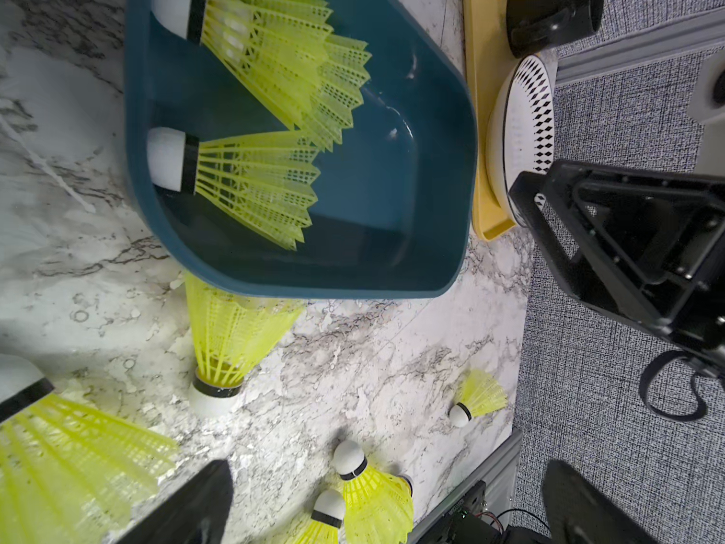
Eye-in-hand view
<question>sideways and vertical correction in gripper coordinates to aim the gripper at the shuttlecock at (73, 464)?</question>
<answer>left: 0.119 m; down: 0.023 m</answer>
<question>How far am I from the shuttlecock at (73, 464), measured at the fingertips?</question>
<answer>0.123 m</answer>
